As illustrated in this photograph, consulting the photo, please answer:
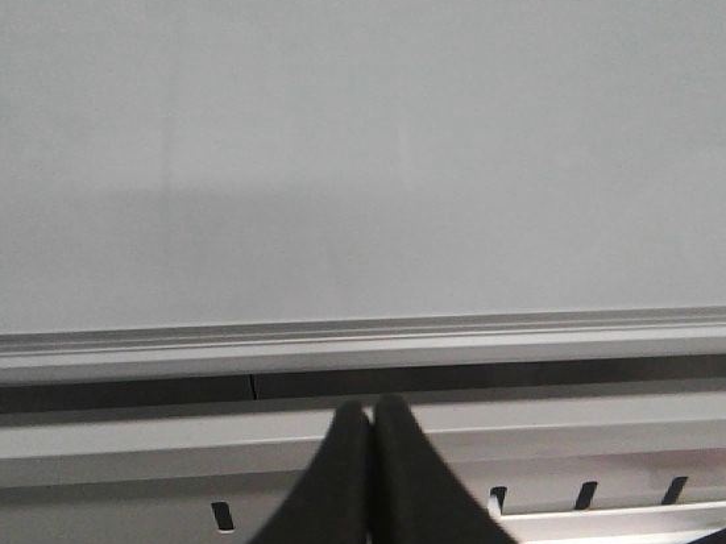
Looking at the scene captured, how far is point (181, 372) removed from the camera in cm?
21.8

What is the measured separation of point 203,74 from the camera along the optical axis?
0.180 meters

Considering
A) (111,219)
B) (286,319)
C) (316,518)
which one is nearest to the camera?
(316,518)

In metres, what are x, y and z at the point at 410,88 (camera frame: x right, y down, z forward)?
(0.014, -0.054, 0.192)

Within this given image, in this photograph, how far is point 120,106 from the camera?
17.8cm

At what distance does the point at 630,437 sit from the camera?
0.249m

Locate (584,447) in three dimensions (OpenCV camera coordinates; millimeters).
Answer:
(86, 68, 252)

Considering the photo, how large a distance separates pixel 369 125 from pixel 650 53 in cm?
9.4

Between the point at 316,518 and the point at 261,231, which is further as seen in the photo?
the point at 261,231

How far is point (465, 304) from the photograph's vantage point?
0.217 m

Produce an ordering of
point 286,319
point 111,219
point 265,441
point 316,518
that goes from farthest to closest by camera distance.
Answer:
point 265,441 > point 286,319 > point 111,219 > point 316,518

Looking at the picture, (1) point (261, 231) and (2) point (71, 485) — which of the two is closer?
(1) point (261, 231)

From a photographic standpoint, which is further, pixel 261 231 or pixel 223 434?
pixel 223 434

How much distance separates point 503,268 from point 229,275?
8.9 cm

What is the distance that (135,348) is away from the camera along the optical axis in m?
0.215

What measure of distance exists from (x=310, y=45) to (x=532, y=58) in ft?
0.225

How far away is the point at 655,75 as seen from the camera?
0.206m

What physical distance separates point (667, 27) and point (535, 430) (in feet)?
0.480

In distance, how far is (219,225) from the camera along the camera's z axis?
19.3cm

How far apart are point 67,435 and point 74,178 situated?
0.110 meters

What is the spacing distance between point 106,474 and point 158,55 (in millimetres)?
159

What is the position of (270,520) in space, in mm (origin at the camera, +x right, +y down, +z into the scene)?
(-11, 29, 77)

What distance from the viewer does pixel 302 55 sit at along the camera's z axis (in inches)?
7.22
